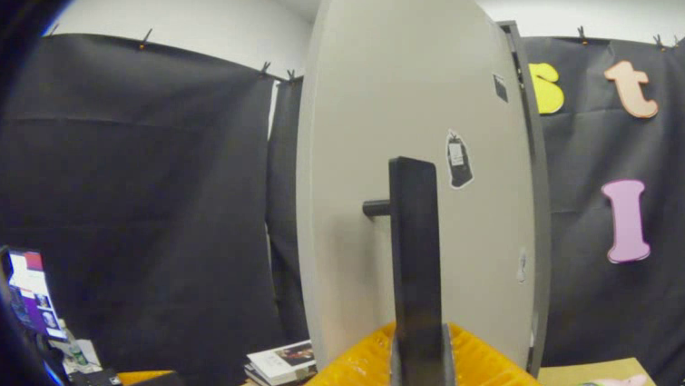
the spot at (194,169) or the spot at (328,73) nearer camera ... the spot at (328,73)
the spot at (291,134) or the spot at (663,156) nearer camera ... the spot at (663,156)
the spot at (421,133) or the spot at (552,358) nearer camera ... the spot at (421,133)
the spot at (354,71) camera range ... 17 centimeters
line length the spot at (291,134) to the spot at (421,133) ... 98 centimeters
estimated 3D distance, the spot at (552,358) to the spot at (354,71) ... 104 centimeters
